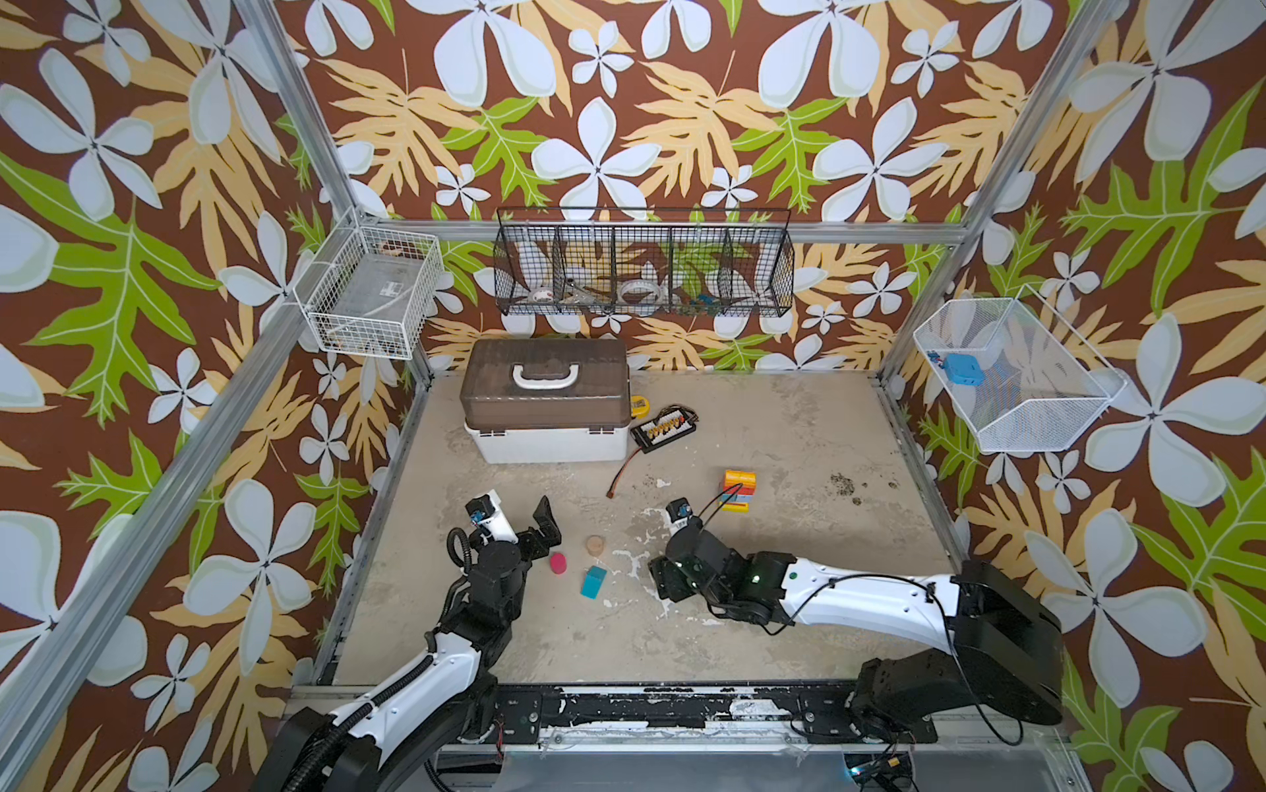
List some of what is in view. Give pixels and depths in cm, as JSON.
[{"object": "white mesh basket", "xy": [1017, 381], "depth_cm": 83.5}, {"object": "brown lid white toolbox", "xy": [550, 400], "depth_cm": 89.1}, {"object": "red black cable", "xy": [612, 492], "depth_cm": 101.2}, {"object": "black charging board", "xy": [674, 422], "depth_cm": 111.0}, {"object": "white wire basket", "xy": [370, 293], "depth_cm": 86.9}, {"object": "blue object in basket", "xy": [961, 369], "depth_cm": 87.1}]
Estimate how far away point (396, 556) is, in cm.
93.5
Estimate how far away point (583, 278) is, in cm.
101.6
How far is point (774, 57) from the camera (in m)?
0.739
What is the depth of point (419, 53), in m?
0.738
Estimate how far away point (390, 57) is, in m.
0.740
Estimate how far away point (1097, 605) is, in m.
0.692
